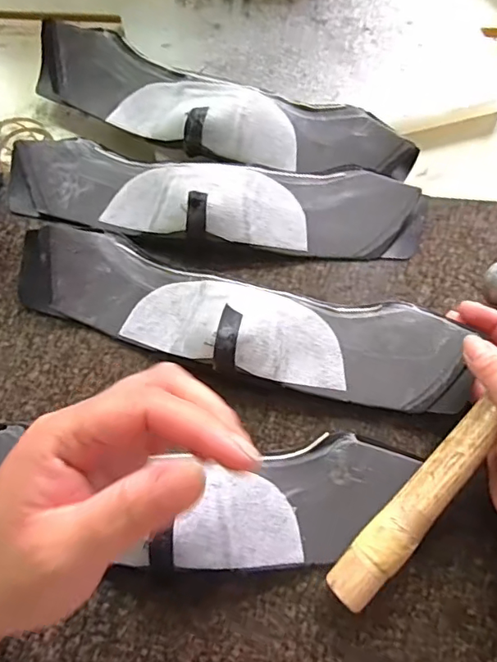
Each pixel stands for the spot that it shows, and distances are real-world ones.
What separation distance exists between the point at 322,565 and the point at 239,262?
213 millimetres

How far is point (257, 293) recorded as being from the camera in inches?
14.16

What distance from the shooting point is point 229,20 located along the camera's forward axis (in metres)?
0.46

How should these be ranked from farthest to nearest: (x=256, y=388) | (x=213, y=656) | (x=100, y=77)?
(x=100, y=77)
(x=256, y=388)
(x=213, y=656)

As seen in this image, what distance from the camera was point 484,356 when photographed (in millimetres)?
303

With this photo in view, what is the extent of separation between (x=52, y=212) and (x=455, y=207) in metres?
0.31

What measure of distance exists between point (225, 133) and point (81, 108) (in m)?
0.13

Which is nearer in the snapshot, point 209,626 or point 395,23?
point 209,626

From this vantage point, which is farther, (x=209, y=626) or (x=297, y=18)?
(x=297, y=18)

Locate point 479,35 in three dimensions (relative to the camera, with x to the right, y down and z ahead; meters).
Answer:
(0.205, -0.263, 0.460)

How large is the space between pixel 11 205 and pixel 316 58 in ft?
0.92

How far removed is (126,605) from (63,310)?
0.20 meters

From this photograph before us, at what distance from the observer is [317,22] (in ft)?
1.48

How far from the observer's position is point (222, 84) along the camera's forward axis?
413mm

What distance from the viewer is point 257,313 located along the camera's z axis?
34.7 cm

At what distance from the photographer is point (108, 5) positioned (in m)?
0.48

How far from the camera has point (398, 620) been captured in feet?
1.01

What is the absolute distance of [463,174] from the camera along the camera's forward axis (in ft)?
1.40

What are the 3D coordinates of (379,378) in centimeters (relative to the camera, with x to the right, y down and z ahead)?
(8.7, 3.2, 34.5)

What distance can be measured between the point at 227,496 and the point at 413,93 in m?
0.35

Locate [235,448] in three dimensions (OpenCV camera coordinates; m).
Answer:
(-0.005, 0.043, 0.188)

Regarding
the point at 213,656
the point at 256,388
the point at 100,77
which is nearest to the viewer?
the point at 213,656

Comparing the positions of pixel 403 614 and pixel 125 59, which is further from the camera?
pixel 125 59
